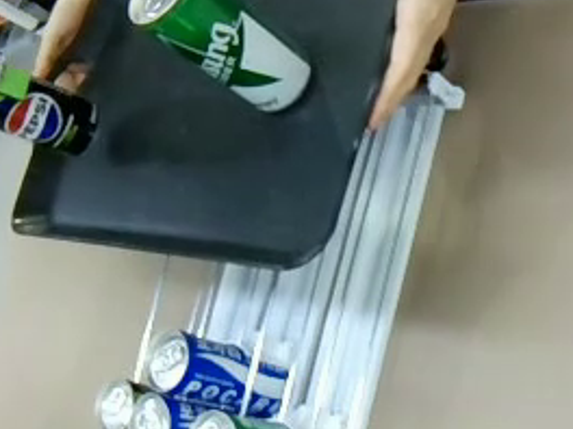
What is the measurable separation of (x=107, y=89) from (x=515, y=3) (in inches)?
15.18

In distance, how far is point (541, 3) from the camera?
0.67 metres

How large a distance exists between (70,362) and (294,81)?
55.4 cm

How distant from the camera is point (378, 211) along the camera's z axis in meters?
0.70

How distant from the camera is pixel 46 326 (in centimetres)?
101.4

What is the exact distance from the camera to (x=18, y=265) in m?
1.12

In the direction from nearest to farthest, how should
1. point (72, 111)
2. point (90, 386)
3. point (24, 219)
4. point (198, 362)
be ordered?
point (198, 362) < point (72, 111) < point (24, 219) < point (90, 386)

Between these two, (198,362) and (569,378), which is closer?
(569,378)

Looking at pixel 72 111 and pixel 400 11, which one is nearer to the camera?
pixel 400 11

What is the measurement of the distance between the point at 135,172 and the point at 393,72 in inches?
10.16

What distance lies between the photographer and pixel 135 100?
2.297 ft

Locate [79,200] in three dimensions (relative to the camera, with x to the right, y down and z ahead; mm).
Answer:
(-189, -16, 706)

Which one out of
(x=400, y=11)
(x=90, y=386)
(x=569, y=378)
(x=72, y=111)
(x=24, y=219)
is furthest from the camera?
(x=90, y=386)

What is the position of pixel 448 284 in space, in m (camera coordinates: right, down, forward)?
(0.132, 0.057, 0.638)

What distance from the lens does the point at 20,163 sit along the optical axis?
304.5cm

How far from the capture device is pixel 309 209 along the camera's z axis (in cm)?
52.1

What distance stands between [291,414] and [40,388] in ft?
1.46

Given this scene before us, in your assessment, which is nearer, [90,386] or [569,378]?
[569,378]

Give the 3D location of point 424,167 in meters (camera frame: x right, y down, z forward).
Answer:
(0.120, -0.042, 0.688)

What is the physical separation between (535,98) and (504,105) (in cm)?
2.9

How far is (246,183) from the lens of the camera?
22.43 inches

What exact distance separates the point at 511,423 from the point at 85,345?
564 mm

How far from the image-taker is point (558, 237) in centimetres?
58.7
